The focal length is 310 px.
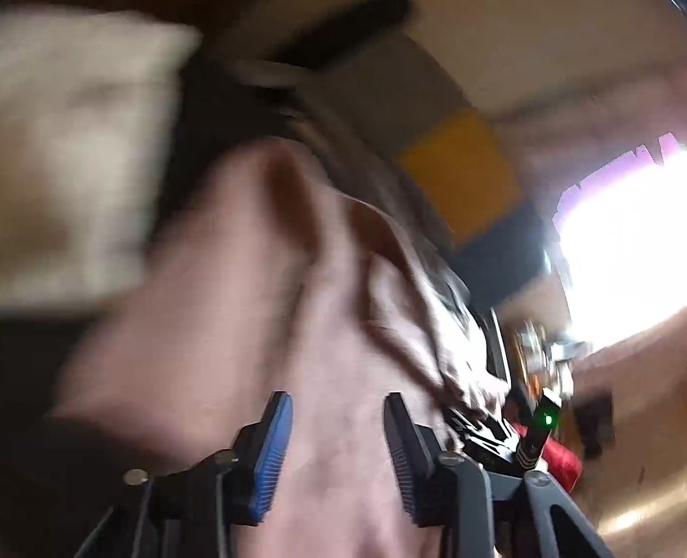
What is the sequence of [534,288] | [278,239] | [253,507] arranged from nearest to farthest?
[253,507] → [278,239] → [534,288]

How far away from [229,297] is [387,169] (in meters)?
0.772

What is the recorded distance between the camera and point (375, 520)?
18.3 centimetres

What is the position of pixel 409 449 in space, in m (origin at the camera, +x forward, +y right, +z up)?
(0.080, 0.020, -0.051)

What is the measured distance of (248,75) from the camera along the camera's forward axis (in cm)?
52.2

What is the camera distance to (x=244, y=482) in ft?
0.208

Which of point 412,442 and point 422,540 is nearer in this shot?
point 412,442

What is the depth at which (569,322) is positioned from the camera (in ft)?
4.944

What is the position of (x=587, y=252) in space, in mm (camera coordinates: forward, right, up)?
(1275, 1332, 192)

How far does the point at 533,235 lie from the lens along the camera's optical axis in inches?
41.64

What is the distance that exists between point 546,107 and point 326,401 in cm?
128.8

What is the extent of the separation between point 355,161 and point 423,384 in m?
0.613

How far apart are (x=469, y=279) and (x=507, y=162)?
0.493 meters

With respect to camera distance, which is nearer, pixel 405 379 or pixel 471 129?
pixel 405 379

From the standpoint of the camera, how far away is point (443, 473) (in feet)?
0.214

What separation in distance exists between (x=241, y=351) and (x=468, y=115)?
1.045 metres

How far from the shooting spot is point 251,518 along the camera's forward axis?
58 millimetres

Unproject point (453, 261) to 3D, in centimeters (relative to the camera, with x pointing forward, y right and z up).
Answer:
(107.6, 40.6, 7.1)

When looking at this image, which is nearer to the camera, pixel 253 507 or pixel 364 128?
pixel 253 507

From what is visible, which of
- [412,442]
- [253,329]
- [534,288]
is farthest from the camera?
[534,288]

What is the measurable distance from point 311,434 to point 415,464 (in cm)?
13.7

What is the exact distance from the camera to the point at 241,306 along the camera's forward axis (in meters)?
0.202

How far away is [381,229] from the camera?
0.396 meters
